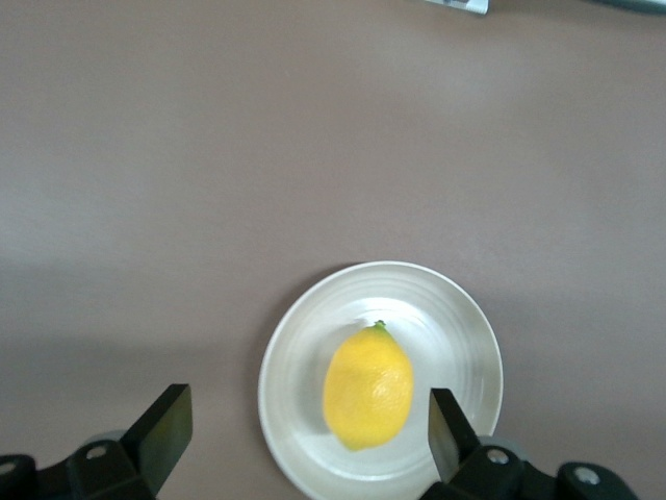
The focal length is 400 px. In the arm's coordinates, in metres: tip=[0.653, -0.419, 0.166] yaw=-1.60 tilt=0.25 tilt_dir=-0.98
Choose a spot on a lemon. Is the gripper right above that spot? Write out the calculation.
Lemon: pixel (367, 386)
Going straight down, the gripper lands at: (285, 347)
Offset right in the image ≈ 0.051 m
Offset up in the image ≈ -0.020 m
Image right, in the arm's axes = (cos(yaw), sin(yaw)) = (cos(-1.60), sin(-1.60)) = (-0.029, -1.000)
Image up, in the arm's axes = (-sin(yaw), cos(yaw)) = (1.000, -0.029)
Move = offset right × image right + offset up × image up = 0.051 × (-0.029, -1.000) + (-0.020) × (1.000, -0.029) = (-0.021, -0.050) m
Goal = tip + move = (0.653, -0.419) + (-0.021, -0.050) = (0.632, -0.469) m
Length of the move = √((-0.021)² + (-0.050)²) = 0.054 m
Lined up (within 0.02 m)? 0.054 ≥ 0.02, so no
